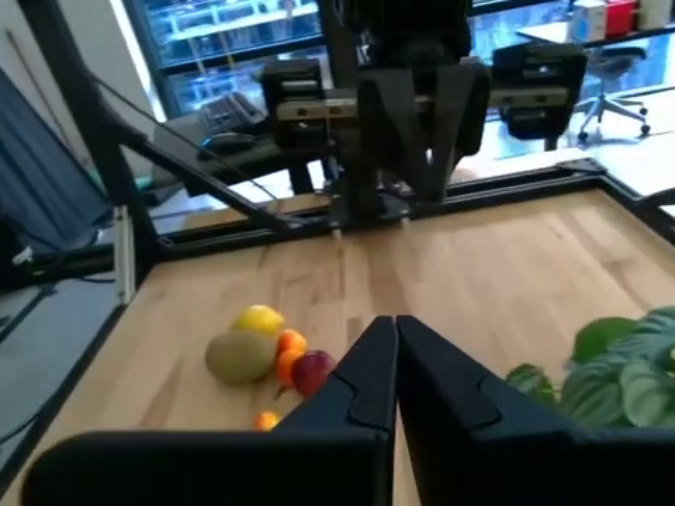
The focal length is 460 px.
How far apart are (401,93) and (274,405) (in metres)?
0.325

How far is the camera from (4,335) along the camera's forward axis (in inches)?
90.98

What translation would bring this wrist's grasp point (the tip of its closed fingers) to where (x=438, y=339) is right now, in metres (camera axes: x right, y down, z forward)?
(0.005, -0.001, -0.019)

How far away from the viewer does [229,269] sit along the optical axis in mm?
696

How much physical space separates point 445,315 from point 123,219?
0.502 meters

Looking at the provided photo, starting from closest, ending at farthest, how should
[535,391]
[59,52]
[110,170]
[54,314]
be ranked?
[535,391] → [59,52] → [110,170] → [54,314]

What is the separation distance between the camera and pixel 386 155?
261 millimetres

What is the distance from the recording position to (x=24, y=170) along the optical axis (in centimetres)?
270.4

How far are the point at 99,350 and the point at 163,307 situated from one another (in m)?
0.097

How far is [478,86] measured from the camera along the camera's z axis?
0.241 meters

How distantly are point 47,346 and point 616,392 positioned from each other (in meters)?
2.484

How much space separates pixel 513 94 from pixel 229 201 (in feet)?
1.704

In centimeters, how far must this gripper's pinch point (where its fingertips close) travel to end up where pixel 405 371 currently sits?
2.3

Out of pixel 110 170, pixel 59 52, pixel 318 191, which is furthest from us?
pixel 318 191

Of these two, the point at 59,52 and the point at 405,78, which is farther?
the point at 59,52

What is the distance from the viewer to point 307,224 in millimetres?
728

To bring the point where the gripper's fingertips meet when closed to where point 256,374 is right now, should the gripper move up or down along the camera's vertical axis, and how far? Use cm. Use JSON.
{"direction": "down", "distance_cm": 10.6}

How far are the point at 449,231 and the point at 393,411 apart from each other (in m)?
0.629

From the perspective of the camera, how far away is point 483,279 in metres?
0.551

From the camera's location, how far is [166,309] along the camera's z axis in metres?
0.634

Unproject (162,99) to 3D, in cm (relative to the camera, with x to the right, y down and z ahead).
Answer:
(-135.0, -119.4, 357.3)

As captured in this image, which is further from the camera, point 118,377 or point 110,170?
point 110,170

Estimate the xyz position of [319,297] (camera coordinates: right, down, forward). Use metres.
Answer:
(-0.021, 0.057, 0.588)

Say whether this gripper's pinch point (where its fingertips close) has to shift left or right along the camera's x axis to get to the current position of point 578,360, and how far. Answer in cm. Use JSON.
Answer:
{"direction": "right", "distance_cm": 14.5}

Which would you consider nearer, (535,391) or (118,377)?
(535,391)

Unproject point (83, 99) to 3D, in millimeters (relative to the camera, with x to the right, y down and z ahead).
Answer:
(-342, -208, 626)

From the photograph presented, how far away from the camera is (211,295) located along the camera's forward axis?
0.643 meters
